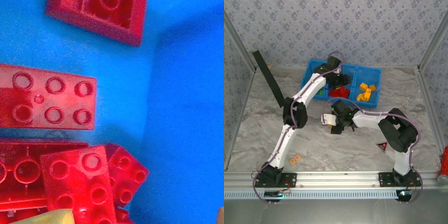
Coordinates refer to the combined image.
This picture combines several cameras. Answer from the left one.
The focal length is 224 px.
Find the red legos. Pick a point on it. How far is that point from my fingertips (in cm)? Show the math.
Where the fingertips would meet: pixel (144, 220), depth ≈ 9.3 cm
Red legos: pixel (30, 99), depth ≈ 11.5 cm
Ahead = object depth - fingertip depth = 11.5 - 9.3 = 2.2 cm
Right of the fingertips ≈ -5.8 cm
Down from the fingertips ≈ -5.4 cm
Distance = sqrt(ahead^2 + right^2 + down^2) = sqrt(2.2^2 + (-5.8)^2 + (-5.4)^2) = 8.2 cm
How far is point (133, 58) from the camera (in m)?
0.164
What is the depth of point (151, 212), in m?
0.155
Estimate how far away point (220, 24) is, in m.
0.124
